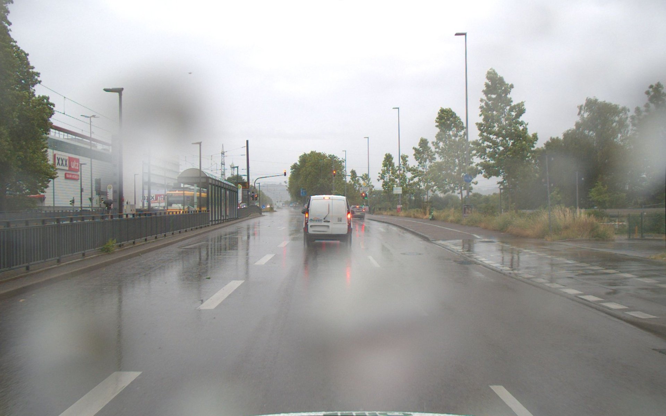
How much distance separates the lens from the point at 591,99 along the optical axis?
74999mm

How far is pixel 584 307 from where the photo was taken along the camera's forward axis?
8529 millimetres

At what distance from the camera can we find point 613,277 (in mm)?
11455

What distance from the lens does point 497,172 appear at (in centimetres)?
3141

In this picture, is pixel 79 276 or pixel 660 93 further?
pixel 660 93

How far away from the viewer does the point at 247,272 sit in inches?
493

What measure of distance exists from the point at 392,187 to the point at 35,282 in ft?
201

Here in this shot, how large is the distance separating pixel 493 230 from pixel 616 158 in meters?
53.7

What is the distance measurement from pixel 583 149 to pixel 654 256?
206 feet

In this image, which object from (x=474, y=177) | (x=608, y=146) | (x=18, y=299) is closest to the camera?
(x=18, y=299)

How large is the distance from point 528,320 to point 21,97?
151 ft

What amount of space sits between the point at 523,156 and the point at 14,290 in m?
26.1

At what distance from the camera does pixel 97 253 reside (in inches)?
578

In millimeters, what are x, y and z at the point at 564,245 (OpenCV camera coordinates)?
(8729, 1494, 21652)

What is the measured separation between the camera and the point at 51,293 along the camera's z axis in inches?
371

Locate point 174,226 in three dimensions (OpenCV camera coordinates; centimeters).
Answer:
(-691, 88, 2363)

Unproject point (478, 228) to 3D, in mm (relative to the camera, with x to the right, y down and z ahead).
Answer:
(7521, 1247, 30040)

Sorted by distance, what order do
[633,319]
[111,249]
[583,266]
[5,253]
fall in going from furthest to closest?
[111,249], [583,266], [5,253], [633,319]

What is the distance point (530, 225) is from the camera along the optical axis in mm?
24617

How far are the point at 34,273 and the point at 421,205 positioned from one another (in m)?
49.2

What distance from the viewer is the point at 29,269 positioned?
10741 mm

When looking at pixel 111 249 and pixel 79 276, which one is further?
pixel 111 249
